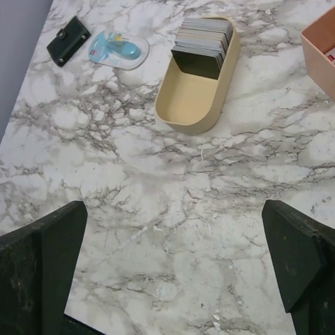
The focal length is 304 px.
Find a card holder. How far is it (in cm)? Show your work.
Pixel: (68, 40)
Endpoints: (51, 58), (83, 24)
Size in the image = sqrt((83 - 51)**2 + (58 - 24)**2) = 47 px
True size ~ 10.6 cm
Depth = focal length * true size / size in the image = 304 * 10.6 / 47 = 68.6 cm
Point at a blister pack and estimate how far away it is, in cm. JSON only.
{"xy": [117, 49], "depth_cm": 59.6}
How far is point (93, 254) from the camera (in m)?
0.512
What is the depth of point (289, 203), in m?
0.398
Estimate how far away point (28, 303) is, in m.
0.093
